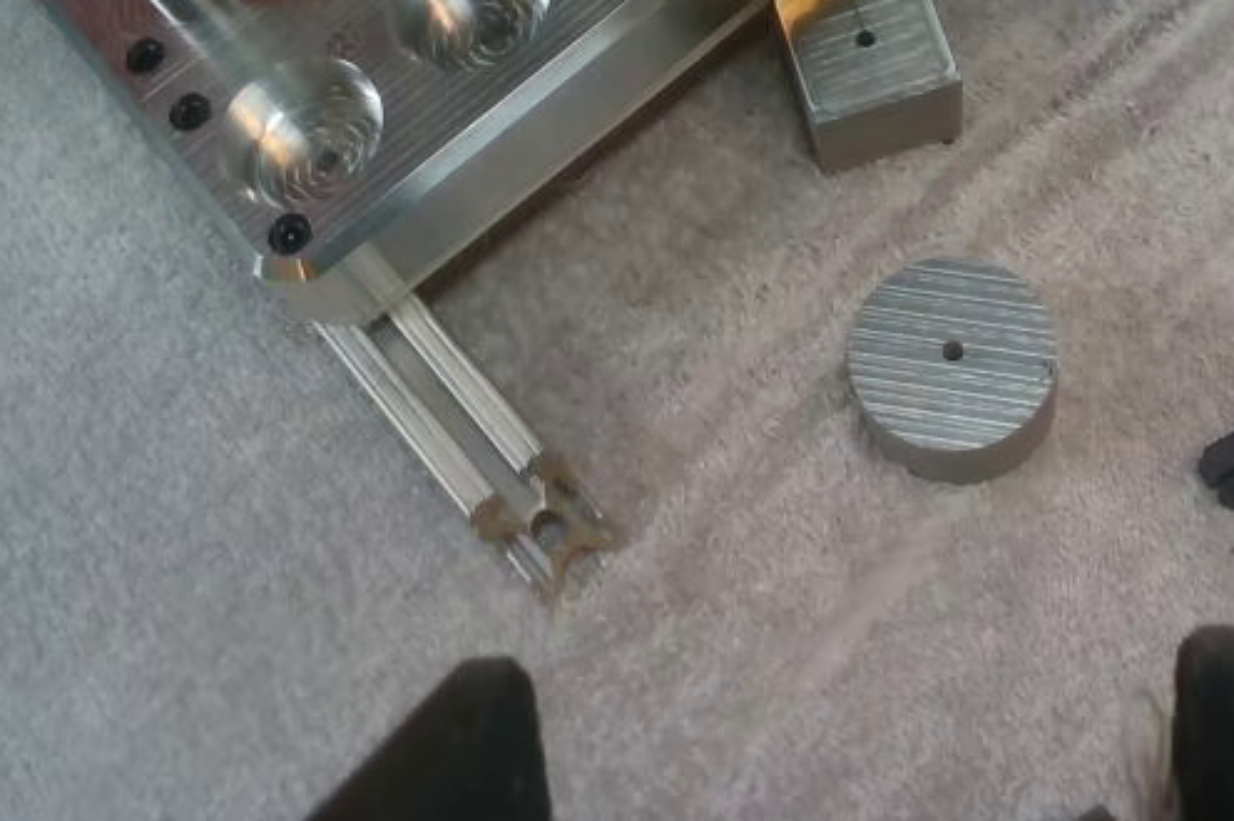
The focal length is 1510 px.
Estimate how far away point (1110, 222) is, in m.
0.39
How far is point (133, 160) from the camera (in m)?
0.44
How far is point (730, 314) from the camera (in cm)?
39.9
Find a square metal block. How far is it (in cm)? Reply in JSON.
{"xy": [876, 78], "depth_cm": 38.6}
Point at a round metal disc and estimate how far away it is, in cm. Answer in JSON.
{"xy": [954, 339], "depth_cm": 35.8}
